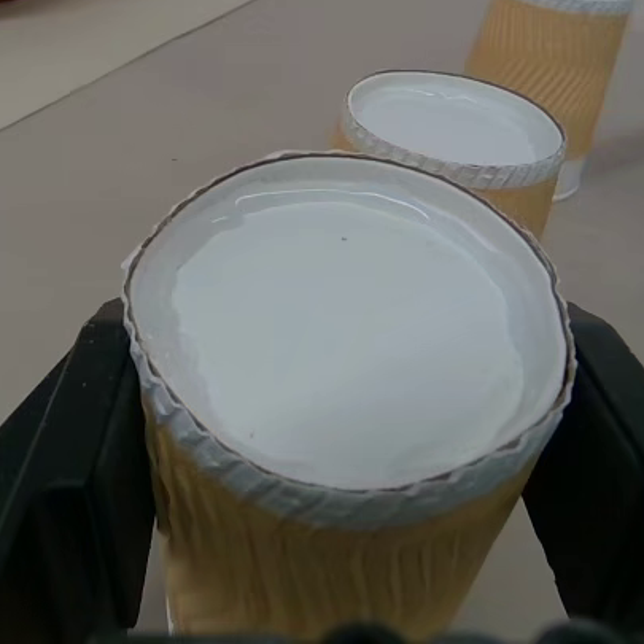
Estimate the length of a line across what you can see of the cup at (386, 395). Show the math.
Physical span ≈ 4.6 cm
Edges: (142, 395), (570, 395)
Span in the image = 570 - 142 = 428 px
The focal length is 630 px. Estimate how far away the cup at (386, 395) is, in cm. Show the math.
Depth = focal length · physical span / span in the image = 630 · 4.6 / 428 = 6.8 cm
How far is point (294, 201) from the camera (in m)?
0.09
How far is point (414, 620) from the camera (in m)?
0.07
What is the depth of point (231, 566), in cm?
6.8
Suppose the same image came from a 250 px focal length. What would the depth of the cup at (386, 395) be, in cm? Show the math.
Depth = focal length · physical span / span in the image = 250 · 4.6 / 428 = 2.7 cm
